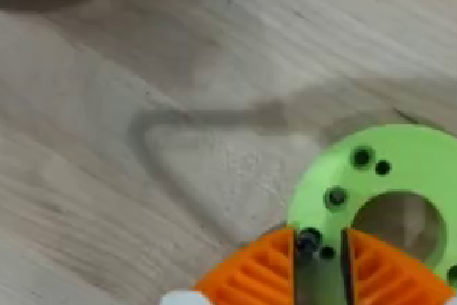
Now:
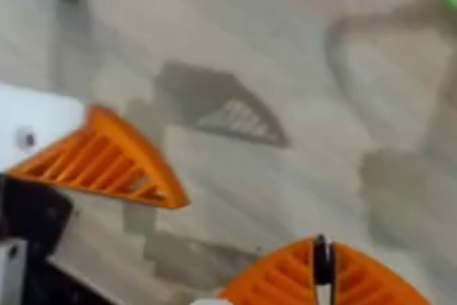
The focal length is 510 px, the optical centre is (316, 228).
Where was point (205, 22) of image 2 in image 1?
out of view
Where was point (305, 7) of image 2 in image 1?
out of view
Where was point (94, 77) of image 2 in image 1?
out of view
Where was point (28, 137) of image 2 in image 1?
out of view
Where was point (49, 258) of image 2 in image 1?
out of view
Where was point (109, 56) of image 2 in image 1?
out of view
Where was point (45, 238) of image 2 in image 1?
out of view
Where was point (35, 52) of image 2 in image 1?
out of view
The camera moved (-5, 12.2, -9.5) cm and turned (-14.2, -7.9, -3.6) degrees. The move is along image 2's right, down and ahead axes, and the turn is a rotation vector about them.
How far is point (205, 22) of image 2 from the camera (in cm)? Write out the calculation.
Match in image 1: out of view, so can't triangulate
Estimated depth ≈ 35.5 cm
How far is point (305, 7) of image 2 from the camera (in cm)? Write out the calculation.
Match in image 1: out of view, so can't triangulate
Estimated depth ≈ 33.9 cm
